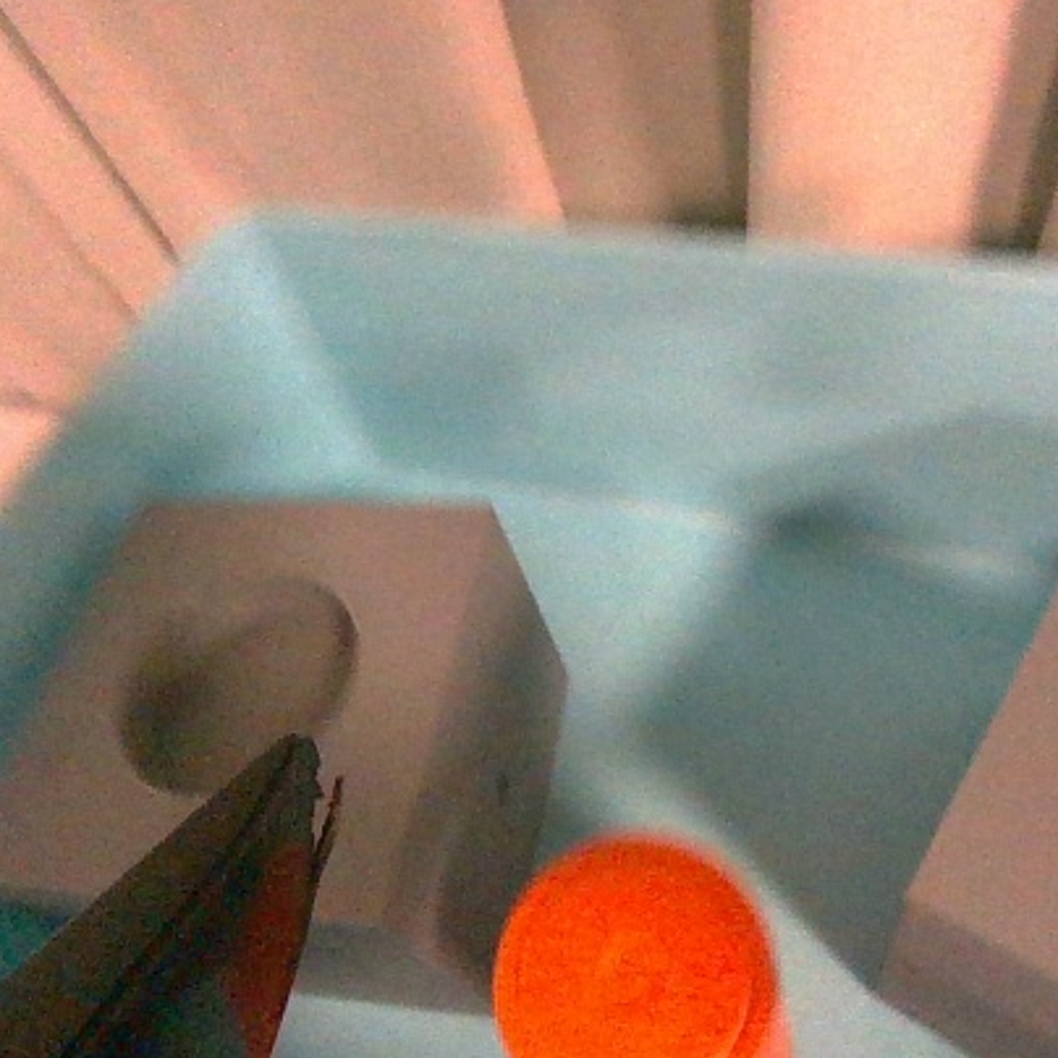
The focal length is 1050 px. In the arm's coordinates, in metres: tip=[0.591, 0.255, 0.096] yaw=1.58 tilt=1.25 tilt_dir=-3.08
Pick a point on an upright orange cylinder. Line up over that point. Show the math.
Upright orange cylinder: pixel (640, 983)
Spot straight below the gripper: (741, 984)
Gap right in the picture: about -0.015 m
Gap up in the picture: about 0.001 m
Picture right, in the arm's axes = (cos(yaw), sin(yaw)) = (cos(1.58), sin(1.58)) = (-0.009, 1.000)
Picture up, in the arm's axes = (-sin(yaw), cos(yaw)) = (-1.000, -0.009)
Move = gap right * picture right + gap up * picture up = -0.015 * (-0.009, 1.000) + 0.001 * (-1.000, -0.009) = (-0.001, -0.015) m
New position = tip + move = (0.591, 0.255) + (-0.001, -0.015) = (0.590, 0.240) m
Length of the move = sqrt((-0.001)^2 + (-0.015)^2) = 0.015 m
Lined up before moving (within 0.02 m)? 0.015 < 0.02, so yes
